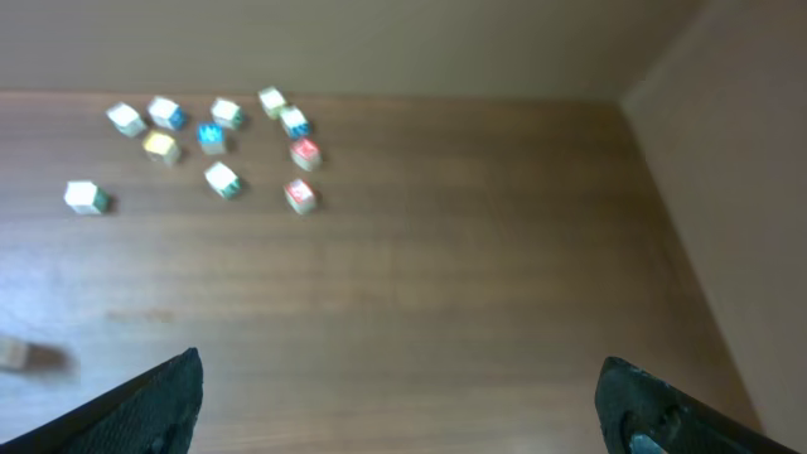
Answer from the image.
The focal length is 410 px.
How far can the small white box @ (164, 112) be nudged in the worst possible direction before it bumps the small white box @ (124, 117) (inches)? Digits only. 0.6
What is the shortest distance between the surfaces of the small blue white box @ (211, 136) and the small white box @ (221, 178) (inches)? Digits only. 0.8
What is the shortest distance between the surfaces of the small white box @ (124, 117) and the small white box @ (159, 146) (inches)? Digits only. 0.4
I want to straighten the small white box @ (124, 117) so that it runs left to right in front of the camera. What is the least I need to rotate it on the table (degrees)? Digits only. 40
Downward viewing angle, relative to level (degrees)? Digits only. 61
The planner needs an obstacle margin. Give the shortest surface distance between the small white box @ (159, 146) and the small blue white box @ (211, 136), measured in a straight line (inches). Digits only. 1.2
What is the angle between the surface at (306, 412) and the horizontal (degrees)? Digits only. 0
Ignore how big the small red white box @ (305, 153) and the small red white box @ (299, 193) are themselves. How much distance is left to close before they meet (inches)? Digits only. 1.1
